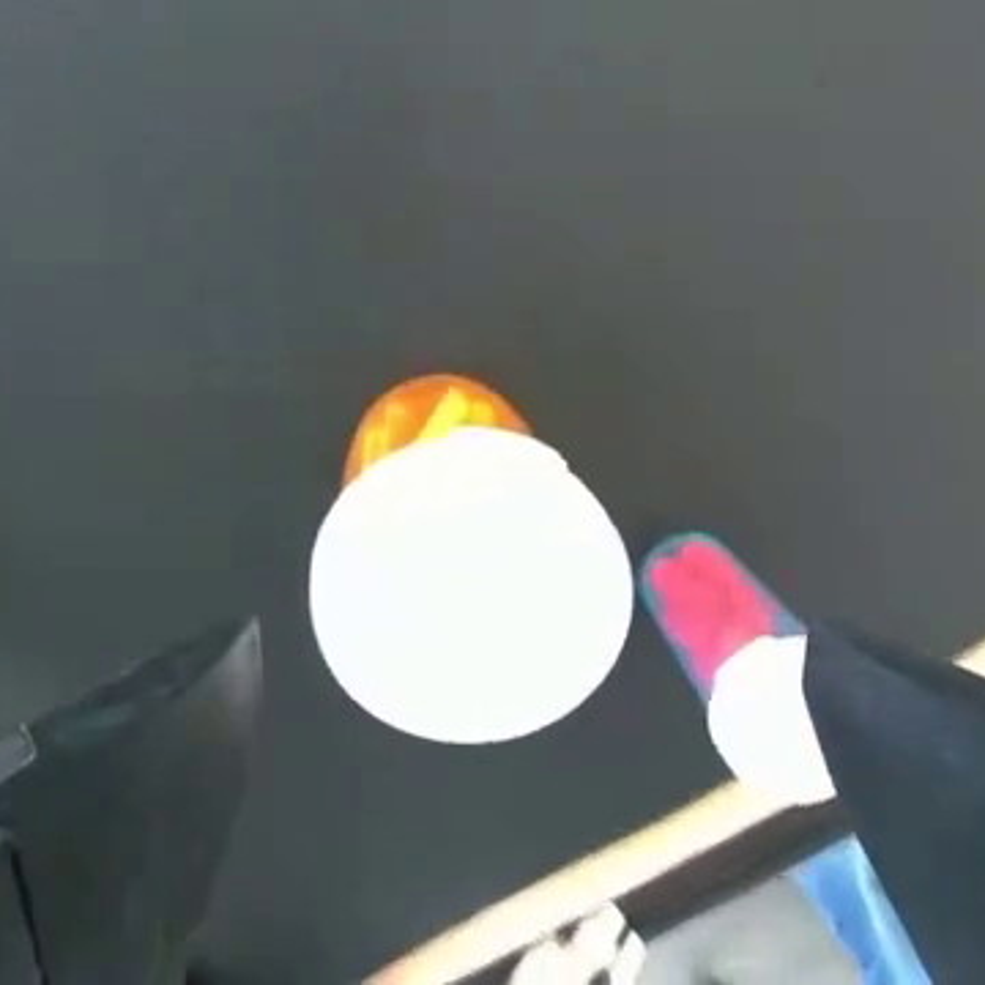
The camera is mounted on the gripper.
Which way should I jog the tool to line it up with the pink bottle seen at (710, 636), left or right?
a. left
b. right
b. right
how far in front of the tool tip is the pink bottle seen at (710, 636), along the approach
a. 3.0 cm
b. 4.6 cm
b. 4.6 cm
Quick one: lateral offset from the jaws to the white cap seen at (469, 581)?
left 0.8 cm
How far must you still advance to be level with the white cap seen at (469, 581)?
2.8 cm
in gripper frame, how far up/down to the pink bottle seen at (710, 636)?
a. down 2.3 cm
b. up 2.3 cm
a. down 2.3 cm
